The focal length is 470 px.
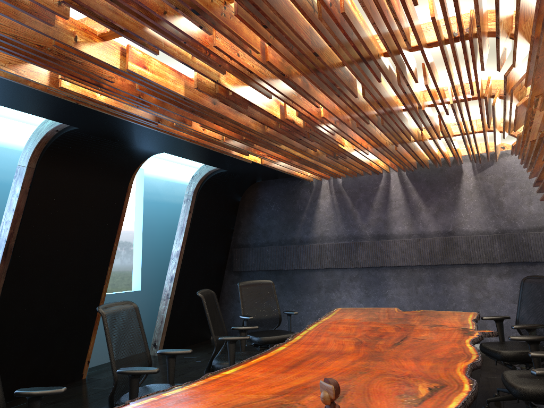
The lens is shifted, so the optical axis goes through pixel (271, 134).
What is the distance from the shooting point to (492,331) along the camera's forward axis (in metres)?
4.05

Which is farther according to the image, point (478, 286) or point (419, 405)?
point (478, 286)

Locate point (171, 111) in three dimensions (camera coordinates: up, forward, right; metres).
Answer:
(0.21, 4.47, -0.96)

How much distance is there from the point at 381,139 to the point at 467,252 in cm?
305

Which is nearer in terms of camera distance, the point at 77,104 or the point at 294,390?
the point at 294,390

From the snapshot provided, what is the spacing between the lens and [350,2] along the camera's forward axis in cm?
298

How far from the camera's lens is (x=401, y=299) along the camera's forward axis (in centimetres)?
796

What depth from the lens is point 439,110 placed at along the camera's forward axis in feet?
15.8

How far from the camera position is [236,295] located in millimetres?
9298

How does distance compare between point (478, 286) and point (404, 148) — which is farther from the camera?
point (478, 286)

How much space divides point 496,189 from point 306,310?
3986mm

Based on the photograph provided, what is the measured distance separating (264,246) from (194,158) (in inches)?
119

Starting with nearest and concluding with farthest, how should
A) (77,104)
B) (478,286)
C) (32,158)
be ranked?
(77,104) < (32,158) < (478,286)

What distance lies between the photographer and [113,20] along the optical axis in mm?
2773

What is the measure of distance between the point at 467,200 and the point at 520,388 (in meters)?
4.92

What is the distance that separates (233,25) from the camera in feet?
9.72

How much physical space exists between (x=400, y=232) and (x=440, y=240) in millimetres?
670

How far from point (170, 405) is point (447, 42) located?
3.11 metres

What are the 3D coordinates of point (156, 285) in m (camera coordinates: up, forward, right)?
(-2.86, 8.82, -2.19)

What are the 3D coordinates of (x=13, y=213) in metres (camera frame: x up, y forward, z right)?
(-0.91, 5.31, -2.95)

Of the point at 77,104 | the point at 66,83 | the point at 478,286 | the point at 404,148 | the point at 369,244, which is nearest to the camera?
the point at 66,83

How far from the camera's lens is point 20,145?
6667 millimetres

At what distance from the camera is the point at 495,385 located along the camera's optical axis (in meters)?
5.30
